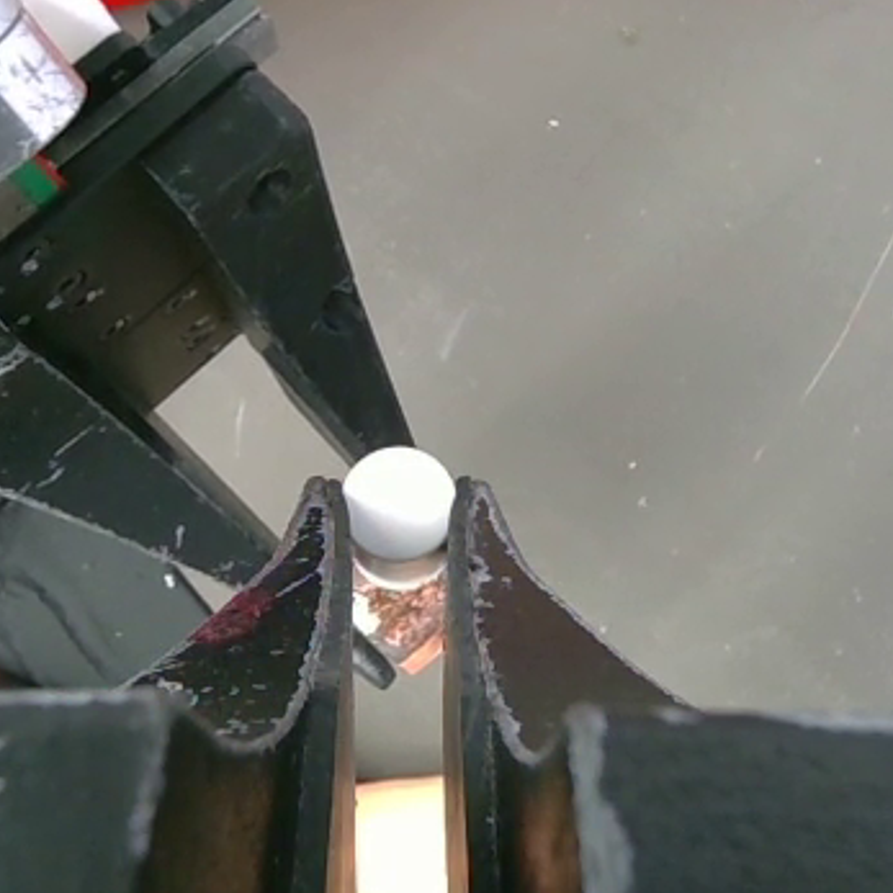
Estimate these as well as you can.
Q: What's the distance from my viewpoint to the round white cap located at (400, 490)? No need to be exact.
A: 133 millimeters
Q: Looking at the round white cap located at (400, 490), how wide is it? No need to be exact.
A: 14 millimeters
